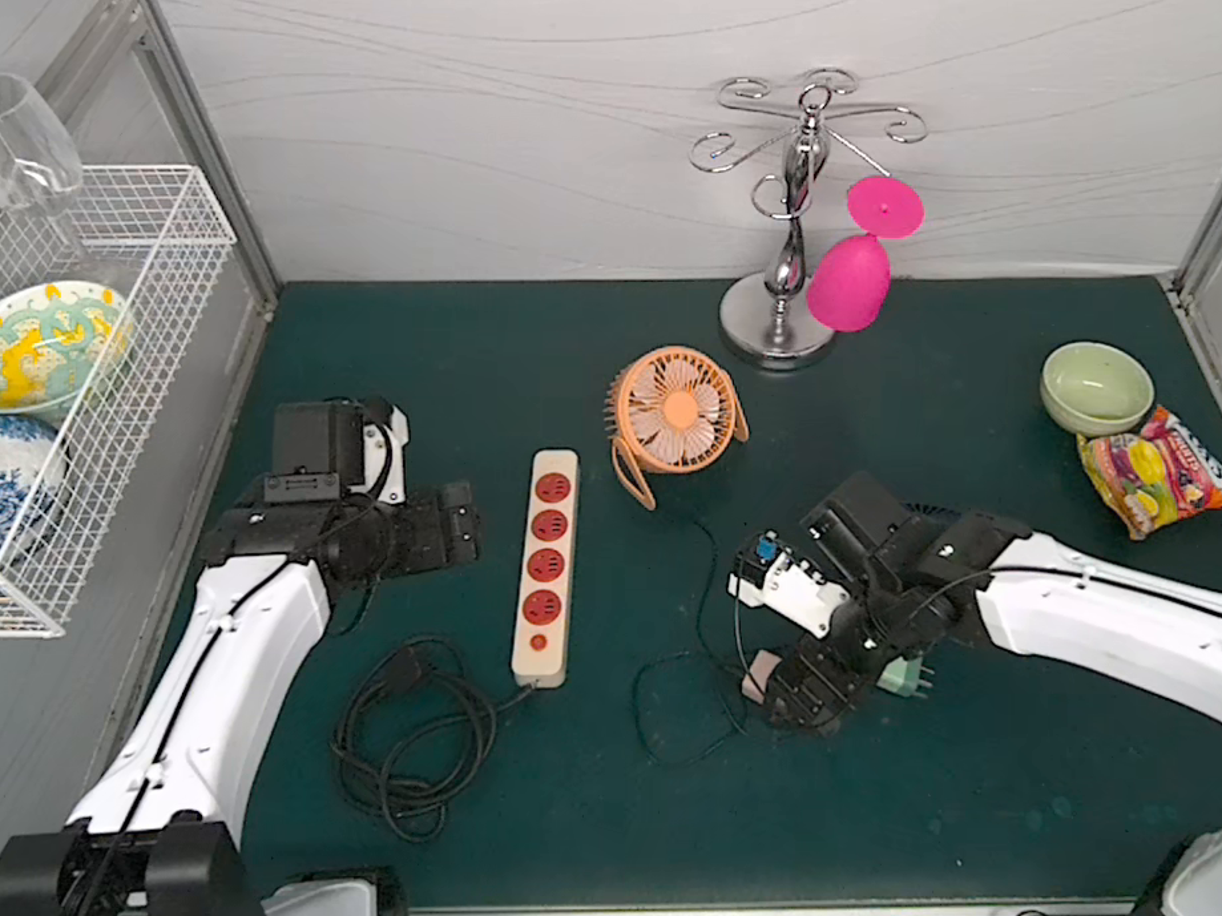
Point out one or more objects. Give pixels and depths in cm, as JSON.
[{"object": "pink plastic goblet", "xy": [849, 290], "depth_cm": 101.7}, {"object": "chrome cup holder stand", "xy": [771, 321], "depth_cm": 118.9}, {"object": "yellow green patterned plate", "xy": [44, 344], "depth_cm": 72.3}]
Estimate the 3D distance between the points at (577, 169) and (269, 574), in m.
0.661
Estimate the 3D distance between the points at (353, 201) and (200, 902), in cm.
90.7
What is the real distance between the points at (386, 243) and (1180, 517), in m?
0.963
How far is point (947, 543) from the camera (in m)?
0.649
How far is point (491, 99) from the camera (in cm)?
107.2
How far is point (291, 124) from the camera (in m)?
1.084
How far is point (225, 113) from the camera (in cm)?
108.5
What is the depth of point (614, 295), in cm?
121.4
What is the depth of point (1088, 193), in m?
1.181
